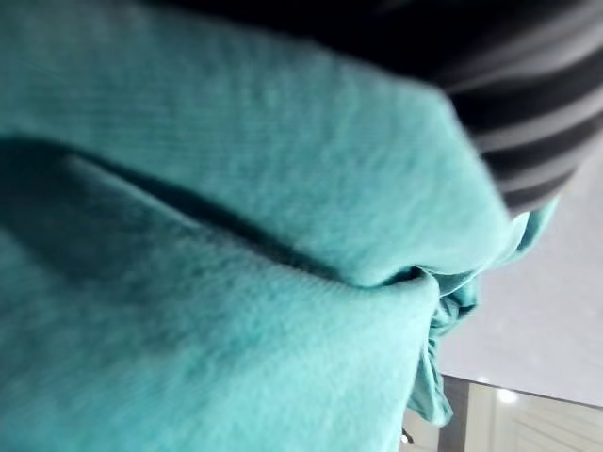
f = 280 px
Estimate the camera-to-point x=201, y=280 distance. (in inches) About 2.0 in.
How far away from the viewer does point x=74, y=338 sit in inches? About 1.7 in.
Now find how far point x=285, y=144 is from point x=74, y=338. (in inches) About 1.8 in.
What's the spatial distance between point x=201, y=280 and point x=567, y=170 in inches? About 3.5 in.
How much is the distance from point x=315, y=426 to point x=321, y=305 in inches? About 1.1 in.
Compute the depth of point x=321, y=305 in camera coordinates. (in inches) About 2.5 in.
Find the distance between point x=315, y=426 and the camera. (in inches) About 2.6 in.
